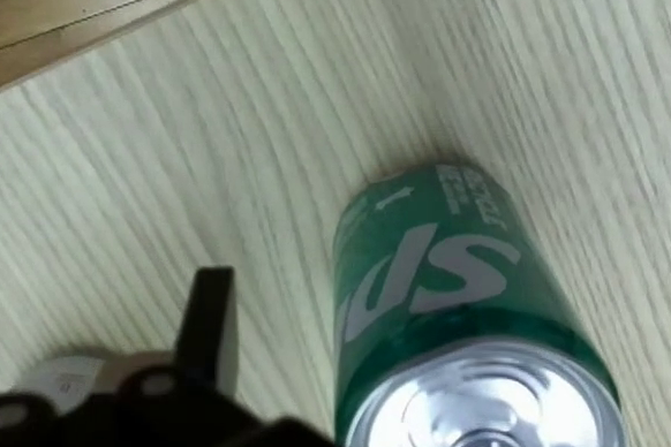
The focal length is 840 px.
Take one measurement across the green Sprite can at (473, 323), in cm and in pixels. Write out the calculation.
Actual size: about 5.0 cm
Endpoints: (336, 335), (574, 315)
Apparent size = sqrt((574 - 336)^2 + (335 - 315)^2) = 239 px
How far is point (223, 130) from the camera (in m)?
0.248
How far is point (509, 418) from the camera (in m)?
0.155
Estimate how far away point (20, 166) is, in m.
0.255
